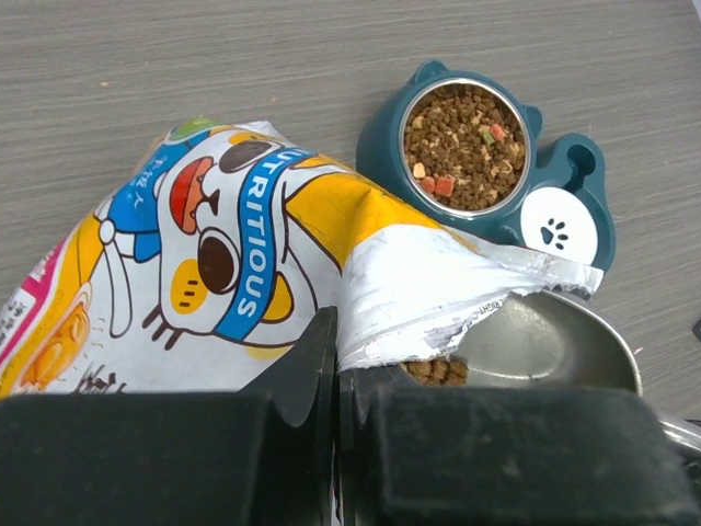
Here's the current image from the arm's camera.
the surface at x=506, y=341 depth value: 184mm.
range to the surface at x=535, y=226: 454mm.
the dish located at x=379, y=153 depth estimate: 405mm.
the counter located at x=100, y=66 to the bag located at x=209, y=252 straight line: 323mm.
